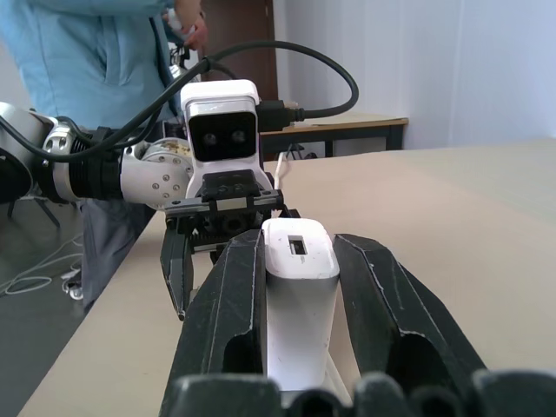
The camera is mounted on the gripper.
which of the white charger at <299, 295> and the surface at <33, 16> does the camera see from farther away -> For the white charger at <299, 295> versus the surface at <33, 16>, the deeper object is the surface at <33, 16>.
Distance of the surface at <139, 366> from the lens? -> The z-distance from the camera to the surface at <139, 366> is 18.3 cm.
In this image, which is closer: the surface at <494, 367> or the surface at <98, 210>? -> In the comparison between the surface at <494, 367> and the surface at <98, 210>, the closer to the camera is the surface at <494, 367>.
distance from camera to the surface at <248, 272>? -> Seen from the camera, the surface at <248, 272> lies at a depth of 7.2 cm.
